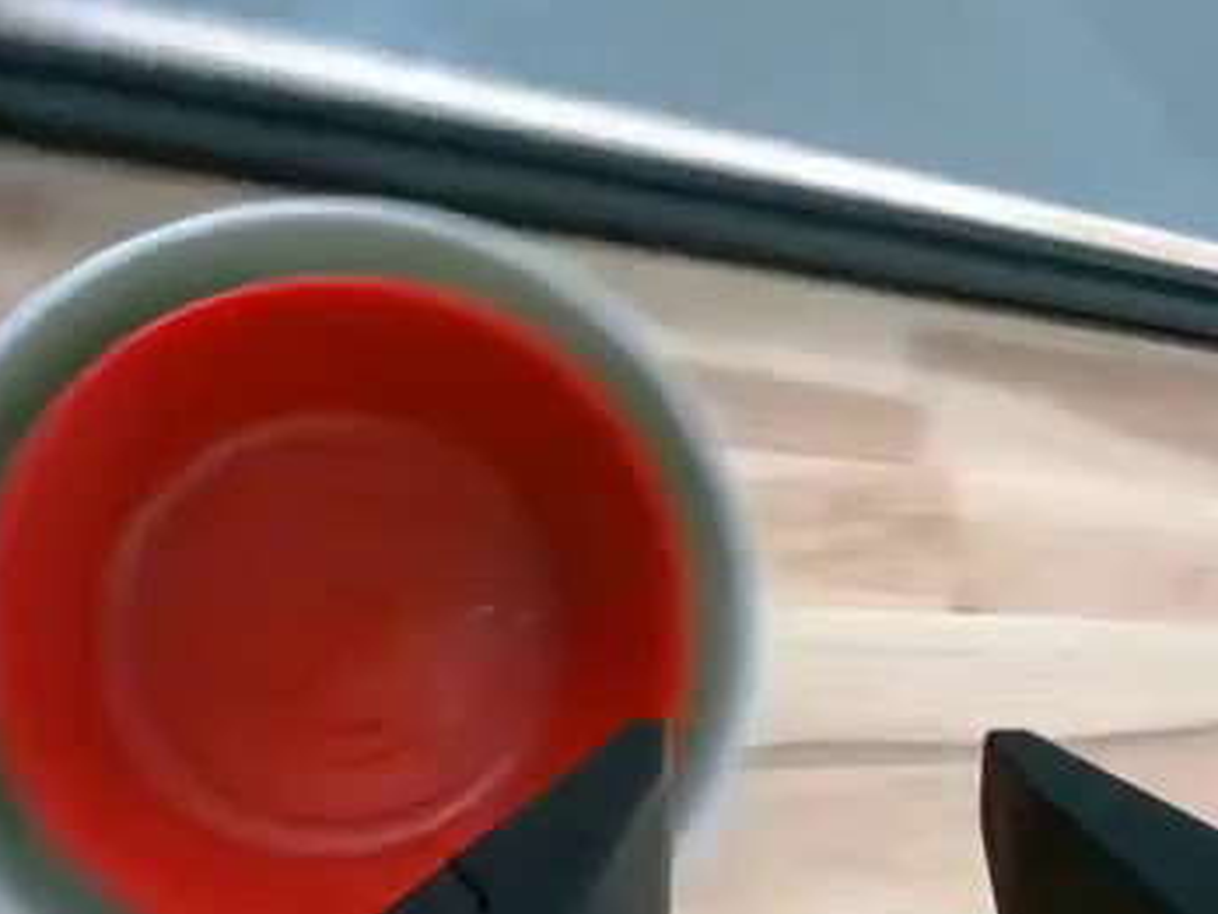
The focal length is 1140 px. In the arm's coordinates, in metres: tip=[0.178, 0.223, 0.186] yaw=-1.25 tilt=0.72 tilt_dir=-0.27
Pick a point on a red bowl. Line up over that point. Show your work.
Red bowl: at (316, 618)
Spot straight below the gripper: (448, 813)
Gap right in the picture: about -0.032 m
Gap up in the picture: about 0.042 m
Picture right, in the arm's axes = (cos(yaw), sin(yaw)) = (cos(-1.25), sin(-1.25)) = (0.315, -0.949)
Picture up, in the arm's axes = (-sin(yaw), cos(yaw)) = (0.949, 0.315)
Move = gap right * picture right + gap up * picture up = -0.032 * (0.315, -0.949) + 0.042 * (0.949, 0.315) = (0.030, 0.044) m
Goal = tip + move = (0.178, 0.223) + (0.030, 0.044) = (0.208, 0.267) m
Length of the move = sqrt(0.030^2 + 0.044^2) = 0.053 m
Lined up already (within 0.02 m)? 0.053 >= 0.02, so no
